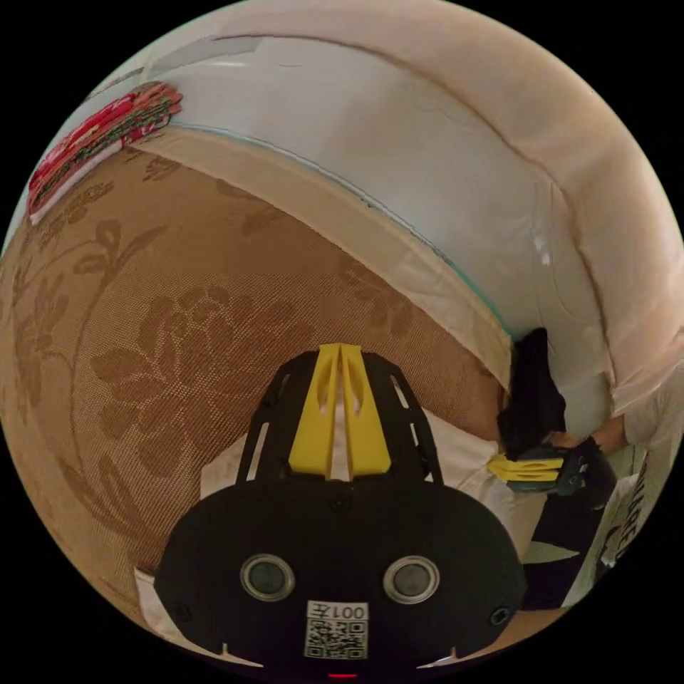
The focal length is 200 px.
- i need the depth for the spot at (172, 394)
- 141 millimeters
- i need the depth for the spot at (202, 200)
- 208 millimeters
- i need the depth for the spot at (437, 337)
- 300 millimeters
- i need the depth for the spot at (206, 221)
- 202 millimeters
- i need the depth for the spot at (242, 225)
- 222 millimeters
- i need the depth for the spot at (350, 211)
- 315 millimeters
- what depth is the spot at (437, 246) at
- 395 millimeters
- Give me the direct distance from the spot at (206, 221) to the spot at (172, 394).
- 225 millimeters
